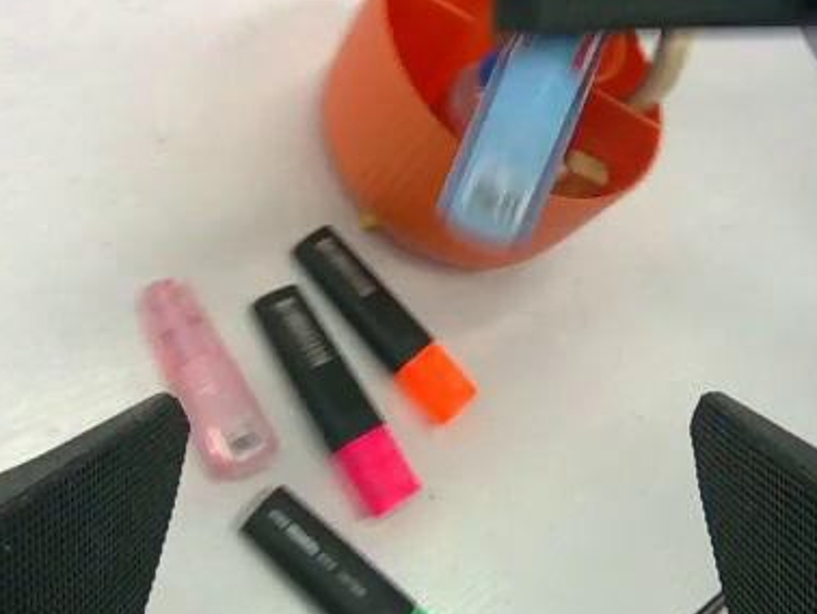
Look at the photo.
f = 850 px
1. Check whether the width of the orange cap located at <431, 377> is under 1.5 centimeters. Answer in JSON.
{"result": false}
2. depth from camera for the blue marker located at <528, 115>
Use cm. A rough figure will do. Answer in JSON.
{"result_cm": 20}
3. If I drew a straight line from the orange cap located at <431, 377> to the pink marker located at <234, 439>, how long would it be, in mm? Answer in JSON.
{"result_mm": 93}
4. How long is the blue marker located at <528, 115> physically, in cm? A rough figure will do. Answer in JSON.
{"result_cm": 5}
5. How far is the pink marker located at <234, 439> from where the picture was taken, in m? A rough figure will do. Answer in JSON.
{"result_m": 0.33}
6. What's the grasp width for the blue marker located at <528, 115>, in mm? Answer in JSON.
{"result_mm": 24}
